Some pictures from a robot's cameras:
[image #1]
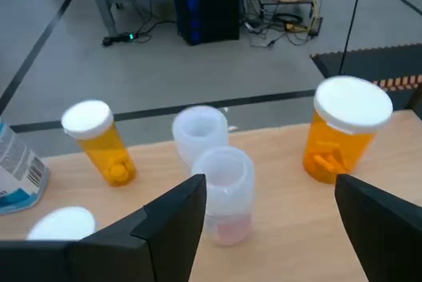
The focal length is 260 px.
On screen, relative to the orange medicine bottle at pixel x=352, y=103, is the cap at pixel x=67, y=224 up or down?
down
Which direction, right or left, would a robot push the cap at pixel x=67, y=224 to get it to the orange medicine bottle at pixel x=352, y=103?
right
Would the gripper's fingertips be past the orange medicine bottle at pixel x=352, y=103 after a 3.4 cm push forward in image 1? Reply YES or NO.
NO
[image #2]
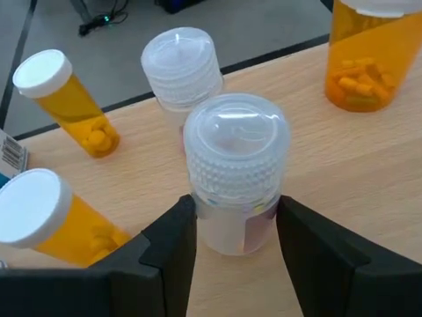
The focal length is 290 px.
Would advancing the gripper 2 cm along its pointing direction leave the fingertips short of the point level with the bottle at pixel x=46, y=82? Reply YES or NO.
YES
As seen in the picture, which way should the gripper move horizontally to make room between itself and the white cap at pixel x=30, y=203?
right
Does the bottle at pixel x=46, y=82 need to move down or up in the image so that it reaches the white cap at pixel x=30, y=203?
down
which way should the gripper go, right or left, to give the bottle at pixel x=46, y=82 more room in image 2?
right
